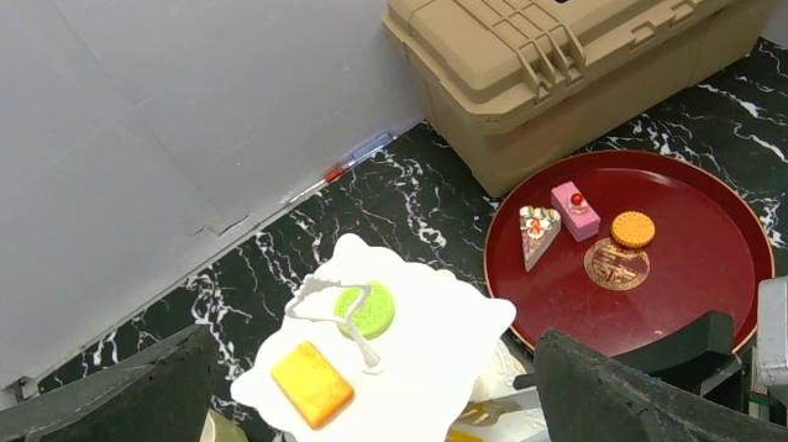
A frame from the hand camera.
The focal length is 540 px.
gripper aperture needed for the orange rectangular pastry located at (316, 389)? 35 mm
Can you measure the orange rectangular pastry located at (316, 389) to the green round biscuit located at (371, 320)? 60 mm
